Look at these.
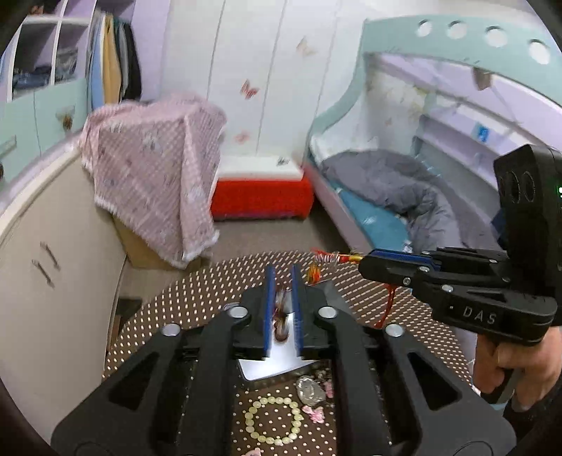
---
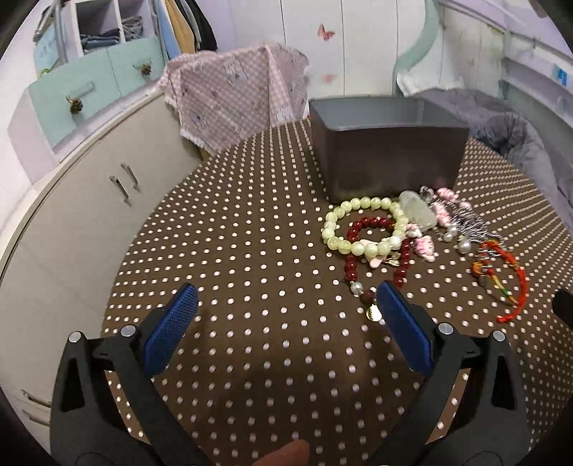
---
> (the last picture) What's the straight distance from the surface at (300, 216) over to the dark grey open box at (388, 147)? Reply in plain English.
Best guess: 3.6 inches.
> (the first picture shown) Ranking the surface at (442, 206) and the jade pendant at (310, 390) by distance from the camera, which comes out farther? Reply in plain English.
That's the surface at (442, 206).
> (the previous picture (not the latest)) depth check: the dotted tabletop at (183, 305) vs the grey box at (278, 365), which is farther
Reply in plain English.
The dotted tabletop is more distant.
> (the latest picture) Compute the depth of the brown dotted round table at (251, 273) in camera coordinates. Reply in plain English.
6.1 inches.
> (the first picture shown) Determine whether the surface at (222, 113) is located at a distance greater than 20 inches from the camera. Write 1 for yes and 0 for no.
1
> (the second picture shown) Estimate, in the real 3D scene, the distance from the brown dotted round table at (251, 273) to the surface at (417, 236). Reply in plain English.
5.0 inches
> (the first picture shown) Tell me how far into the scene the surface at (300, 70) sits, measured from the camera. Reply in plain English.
It's 49.4 inches away.
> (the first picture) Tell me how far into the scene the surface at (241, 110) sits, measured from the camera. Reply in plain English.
Its depth is about 53.2 inches.
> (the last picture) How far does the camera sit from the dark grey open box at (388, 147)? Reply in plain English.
Approximately 5.9 inches.
